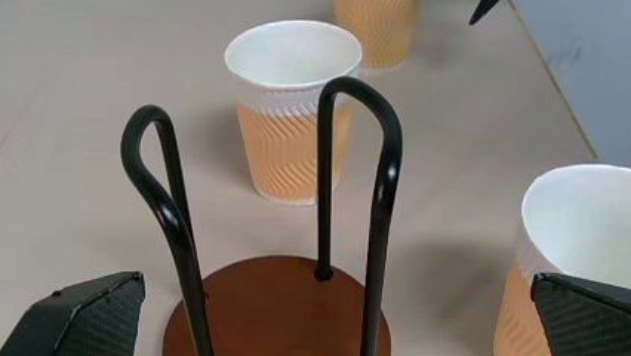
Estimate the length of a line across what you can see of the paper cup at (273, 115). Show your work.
True size ≈ 9.3 cm
Edges: (252, 180), (305, 21)
Size in the image = √((305 − 252)² + (180 − 21)²) = 168 px
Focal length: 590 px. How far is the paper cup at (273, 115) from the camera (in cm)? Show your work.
Depth = focal length × true size ÷ size in the image = 590 × 9.3 ÷ 168 = 32.7 cm
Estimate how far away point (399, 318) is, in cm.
28.1
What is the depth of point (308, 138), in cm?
30.2
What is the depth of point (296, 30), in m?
0.32
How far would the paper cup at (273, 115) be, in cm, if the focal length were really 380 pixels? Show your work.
Depth = focal length × true size ÷ size in the image = 380 × 9.3 ÷ 168 = 21.0 cm
